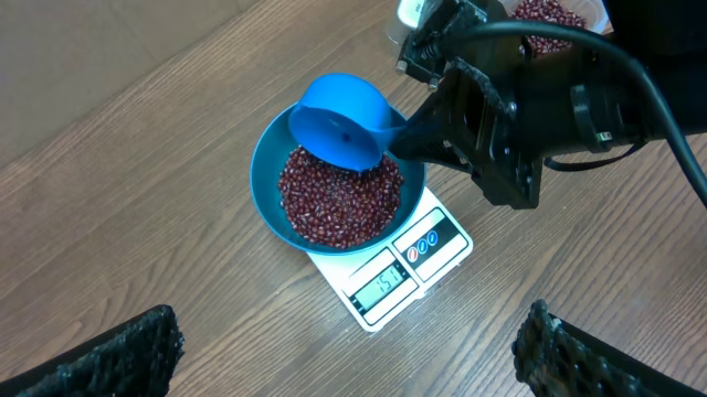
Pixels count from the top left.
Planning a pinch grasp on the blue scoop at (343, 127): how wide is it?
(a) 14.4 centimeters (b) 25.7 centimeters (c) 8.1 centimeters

c

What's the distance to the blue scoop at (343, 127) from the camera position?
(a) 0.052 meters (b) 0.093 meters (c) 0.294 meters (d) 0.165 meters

c

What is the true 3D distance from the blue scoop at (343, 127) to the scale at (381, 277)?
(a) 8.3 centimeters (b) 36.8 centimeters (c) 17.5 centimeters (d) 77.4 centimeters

c

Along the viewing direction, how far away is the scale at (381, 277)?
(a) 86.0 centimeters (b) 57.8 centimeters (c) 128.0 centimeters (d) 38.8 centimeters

d

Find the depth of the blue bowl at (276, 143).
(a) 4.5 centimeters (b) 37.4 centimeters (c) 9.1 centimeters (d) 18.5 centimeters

b

